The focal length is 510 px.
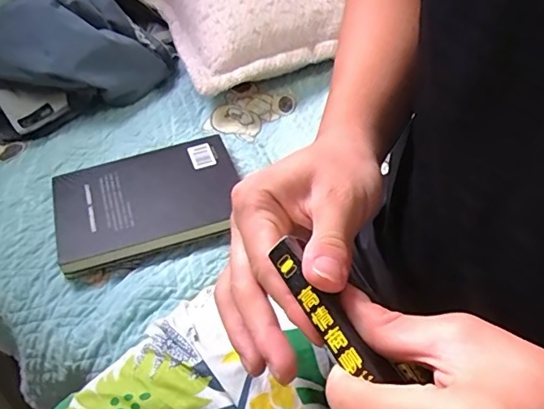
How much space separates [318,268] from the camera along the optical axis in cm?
21.5

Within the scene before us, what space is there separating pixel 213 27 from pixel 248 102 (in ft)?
0.378

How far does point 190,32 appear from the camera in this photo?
0.755 meters

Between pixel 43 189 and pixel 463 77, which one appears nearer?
pixel 463 77

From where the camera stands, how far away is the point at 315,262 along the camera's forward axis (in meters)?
0.221

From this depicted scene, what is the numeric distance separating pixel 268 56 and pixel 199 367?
0.486 metres

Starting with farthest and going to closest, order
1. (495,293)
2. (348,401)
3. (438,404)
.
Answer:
(495,293) → (348,401) → (438,404)

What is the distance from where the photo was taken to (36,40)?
0.660 metres

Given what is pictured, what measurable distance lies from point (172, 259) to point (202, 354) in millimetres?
208

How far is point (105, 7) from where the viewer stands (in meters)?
0.740

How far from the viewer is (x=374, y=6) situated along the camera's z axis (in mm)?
359

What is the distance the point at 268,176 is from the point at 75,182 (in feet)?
1.322

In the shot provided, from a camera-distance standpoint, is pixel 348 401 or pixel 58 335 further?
pixel 58 335

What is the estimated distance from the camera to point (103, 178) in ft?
1.967

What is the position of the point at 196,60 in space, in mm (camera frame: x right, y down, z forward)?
(-107, -201, 713)

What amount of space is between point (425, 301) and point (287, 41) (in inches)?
20.08

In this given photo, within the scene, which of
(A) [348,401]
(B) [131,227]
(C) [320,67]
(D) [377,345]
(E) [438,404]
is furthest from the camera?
(C) [320,67]

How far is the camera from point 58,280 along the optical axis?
531 millimetres

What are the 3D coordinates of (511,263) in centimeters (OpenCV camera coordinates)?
(10.5, 2.6, 22.4)

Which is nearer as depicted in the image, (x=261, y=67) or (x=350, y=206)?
(x=350, y=206)

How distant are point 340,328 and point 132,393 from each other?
0.191 meters

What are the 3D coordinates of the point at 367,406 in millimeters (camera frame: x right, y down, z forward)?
(33, 69, 172)

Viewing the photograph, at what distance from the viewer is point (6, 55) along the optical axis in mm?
665
